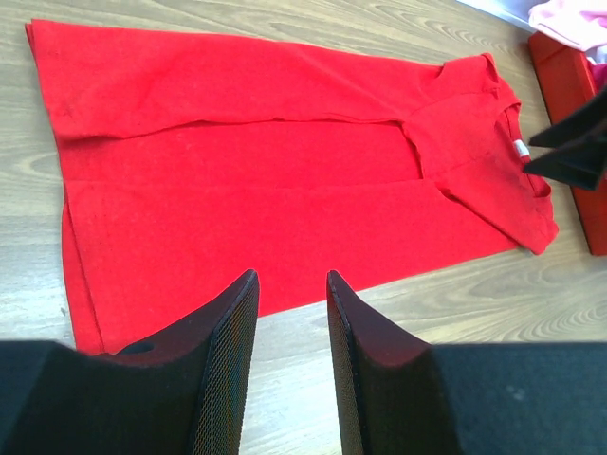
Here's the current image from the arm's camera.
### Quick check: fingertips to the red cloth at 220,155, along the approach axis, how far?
0.183 meters forward.

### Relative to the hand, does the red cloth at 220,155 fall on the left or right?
Left, no doubt.

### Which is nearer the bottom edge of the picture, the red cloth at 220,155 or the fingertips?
The fingertips are closer to the bottom edge than the red cloth at 220,155.

